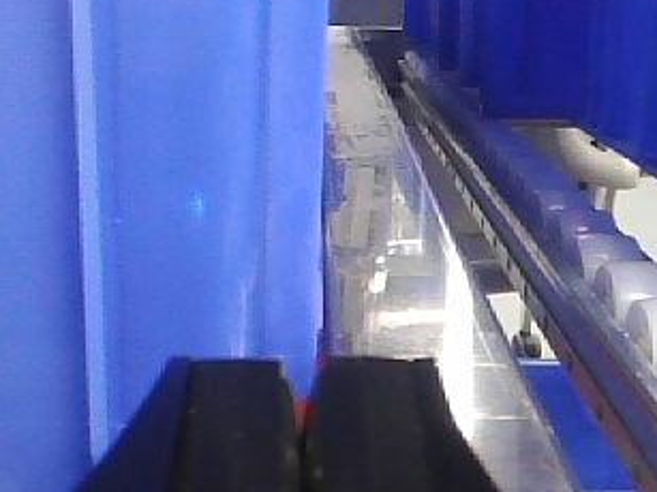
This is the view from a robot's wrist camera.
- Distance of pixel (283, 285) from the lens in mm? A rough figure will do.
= 215
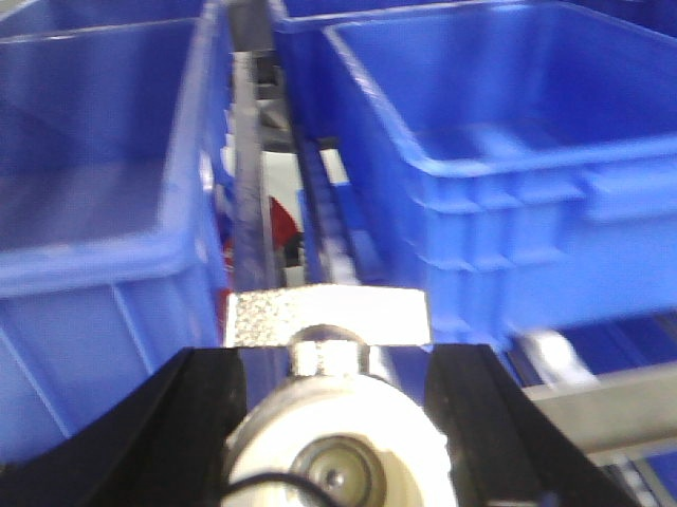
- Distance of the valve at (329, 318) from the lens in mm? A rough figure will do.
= 116
